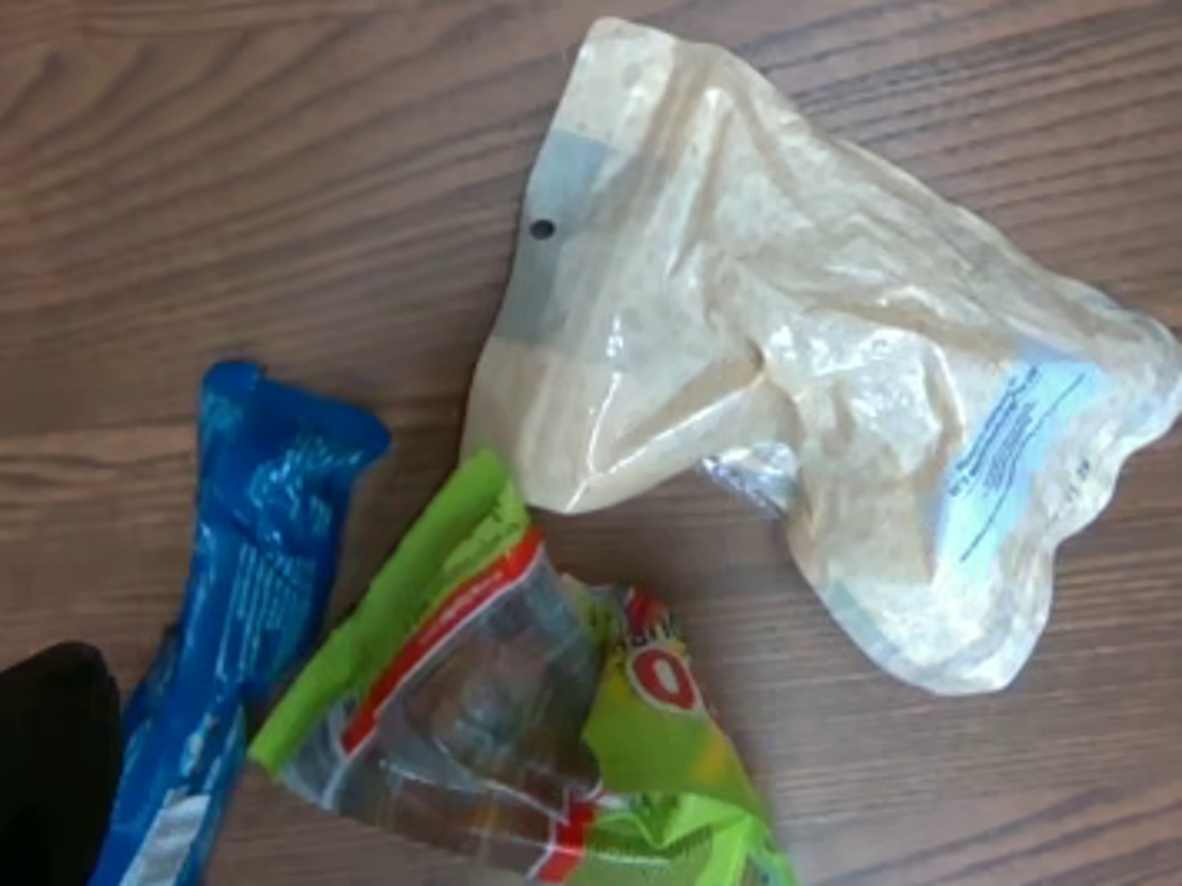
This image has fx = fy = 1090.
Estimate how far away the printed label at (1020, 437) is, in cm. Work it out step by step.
Physical span ~ 7.0 cm
Opposite edges: (943, 557), (1070, 361)
Span in pixels = sqrt((1070 - 943)**2 + (557 - 361)**2) = 234 px
Depth = focal length * physical span / span in pixels = 1090 * 7.0 / 234 = 32.6 cm
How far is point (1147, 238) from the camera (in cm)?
36.1
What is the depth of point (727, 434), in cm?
32.0
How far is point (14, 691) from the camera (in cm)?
8.2
